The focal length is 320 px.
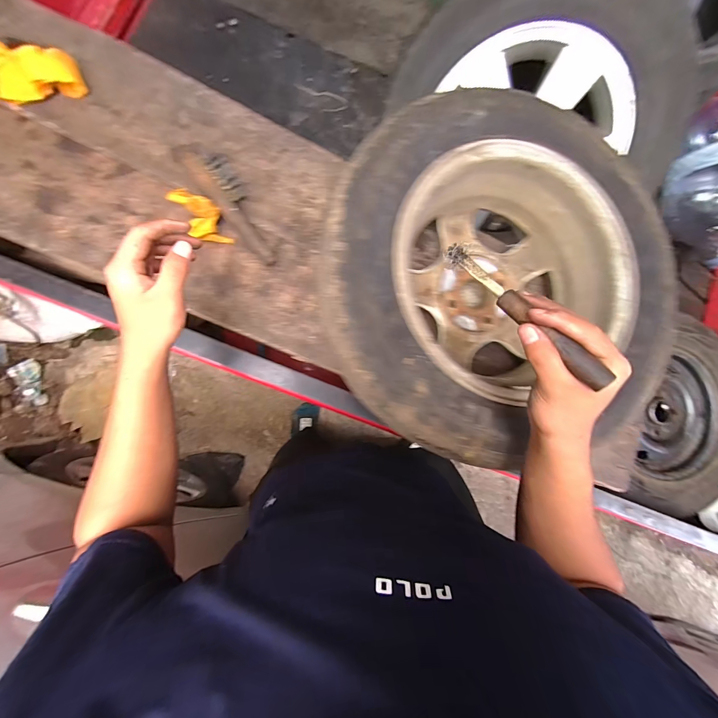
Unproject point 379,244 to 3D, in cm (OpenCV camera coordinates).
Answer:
(2.4, -13.5, 37.5)

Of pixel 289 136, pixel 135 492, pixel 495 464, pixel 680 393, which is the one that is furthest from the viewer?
pixel 680 393

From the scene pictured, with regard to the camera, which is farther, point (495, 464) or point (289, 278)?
point (289, 278)

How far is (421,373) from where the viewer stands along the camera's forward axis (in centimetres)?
36.9

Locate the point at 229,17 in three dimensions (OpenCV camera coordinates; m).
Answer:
(-0.342, -0.900, 0.837)

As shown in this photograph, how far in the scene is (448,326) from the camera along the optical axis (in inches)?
20.30

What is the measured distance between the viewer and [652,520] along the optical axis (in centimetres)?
65.1

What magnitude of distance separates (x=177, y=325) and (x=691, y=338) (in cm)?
118.1

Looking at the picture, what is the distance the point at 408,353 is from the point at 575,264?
1.126ft

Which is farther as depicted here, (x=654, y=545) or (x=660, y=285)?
(x=654, y=545)

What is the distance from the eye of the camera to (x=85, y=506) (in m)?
0.322

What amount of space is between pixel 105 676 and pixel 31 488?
0.950m

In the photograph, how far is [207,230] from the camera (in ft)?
1.550

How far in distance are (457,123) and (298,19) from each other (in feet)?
2.732

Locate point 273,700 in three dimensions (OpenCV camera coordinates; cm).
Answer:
(-4.0, 16.0, 14.9)

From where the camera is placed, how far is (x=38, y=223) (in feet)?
1.437

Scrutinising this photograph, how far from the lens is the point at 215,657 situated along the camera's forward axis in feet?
0.543

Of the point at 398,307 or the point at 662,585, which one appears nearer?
the point at 398,307

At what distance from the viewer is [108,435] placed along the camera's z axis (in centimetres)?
32.6

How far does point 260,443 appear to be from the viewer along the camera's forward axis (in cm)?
131.6

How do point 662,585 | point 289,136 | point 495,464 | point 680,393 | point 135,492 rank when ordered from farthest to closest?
1. point 662,585
2. point 680,393
3. point 289,136
4. point 495,464
5. point 135,492

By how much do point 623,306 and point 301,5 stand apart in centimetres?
111.9

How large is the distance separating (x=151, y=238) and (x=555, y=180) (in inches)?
20.78
